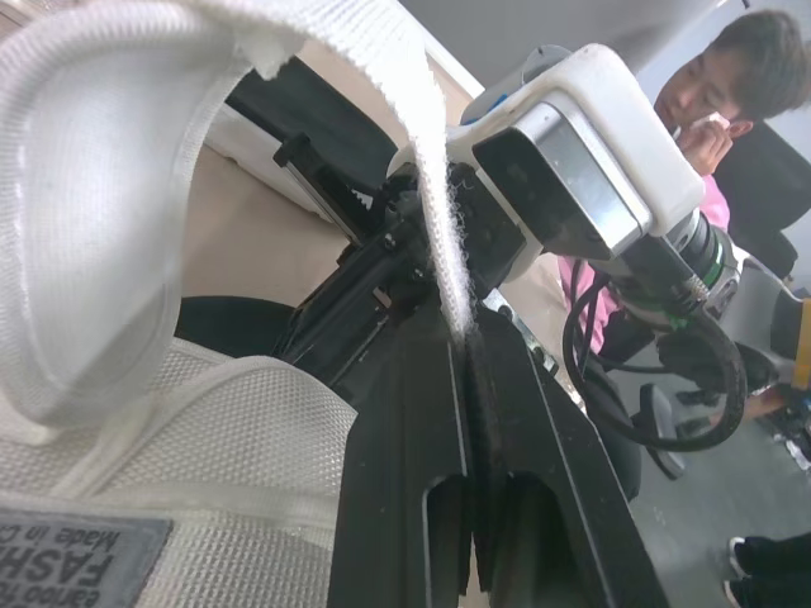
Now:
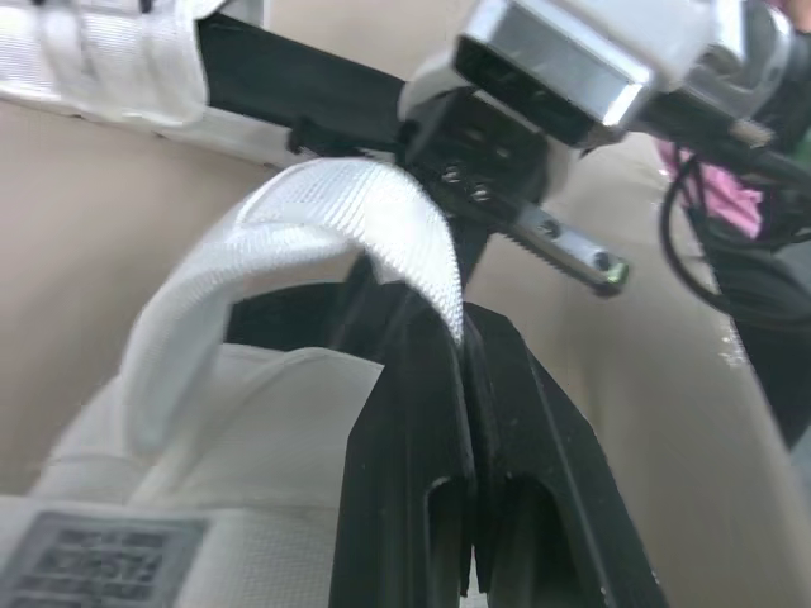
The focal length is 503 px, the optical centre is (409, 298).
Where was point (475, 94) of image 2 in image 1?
[476, 174]
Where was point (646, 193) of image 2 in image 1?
[543, 296]
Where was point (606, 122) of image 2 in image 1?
[606, 242]
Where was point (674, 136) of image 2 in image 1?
[634, 271]
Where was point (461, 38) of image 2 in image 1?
[510, 132]
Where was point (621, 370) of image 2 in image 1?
hidden
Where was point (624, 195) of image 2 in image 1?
[527, 293]
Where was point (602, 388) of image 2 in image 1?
hidden
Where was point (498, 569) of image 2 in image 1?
on the gripper
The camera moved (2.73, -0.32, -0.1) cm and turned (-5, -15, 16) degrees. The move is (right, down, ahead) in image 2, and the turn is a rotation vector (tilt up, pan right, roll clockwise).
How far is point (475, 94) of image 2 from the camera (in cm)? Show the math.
Same point in image 1: (476, 174)
Lens distortion: small
Without the rotation = (476, 174) rotated by (5, 15, -16) degrees = (572, 82)
Parallax in x = 572 − 475 = 97 px
Pixels from centre = 572 − 409 = 163 px
Depth = (focal length × move right − pixels from centre × move ahead) / parallax = (503 × 2.73 − 163 × (-0.1)) / 97 = (1373.19 − (-16.3)) / 97 = 1389.49 / 97 = 14.3 cm
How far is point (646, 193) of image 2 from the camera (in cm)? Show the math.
Same point in image 1: (543, 296)
Lens distortion: small
Without the rotation = (543, 296) rotated by (5, 15, -16) degrees = (685, 188)
Parallax in x = 685 − 646 = 39 px
Pixels from centre = 685 − 409 = 276 px
Depth = (focal length × move right − pixels from centre × move ahead) / parallax = (503 × 2.73 − 276 × (-0.1)) / 39 = (1373.19 − (-27.6)) / 39 = 1400.79 / 39 = 35.9 cm
